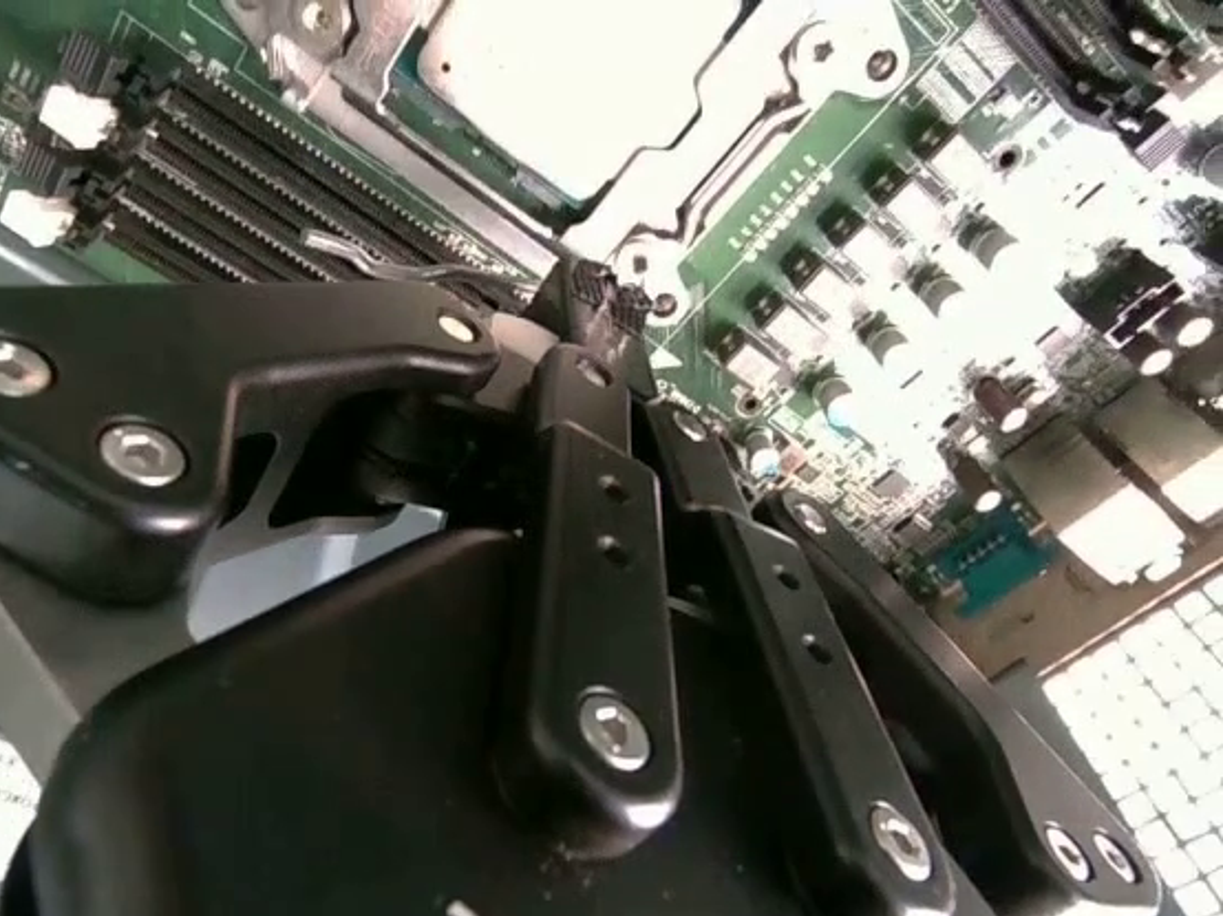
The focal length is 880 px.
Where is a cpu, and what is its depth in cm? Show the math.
Position in the image: (564, 78)
Endpoints: (442, 99), (696, 99)
Apparent size = 696 − 442 = 254 px
Physical size ≈ 4.3 cm
Depth = focal length × physical size ÷ apparent size = 880 × 4.3 ÷ 254 = 14.9 cm
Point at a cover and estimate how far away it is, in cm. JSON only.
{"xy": [751, 109], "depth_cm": 15.1}
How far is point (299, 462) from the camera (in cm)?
11.4
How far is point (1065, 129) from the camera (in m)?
0.159
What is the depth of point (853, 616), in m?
0.117
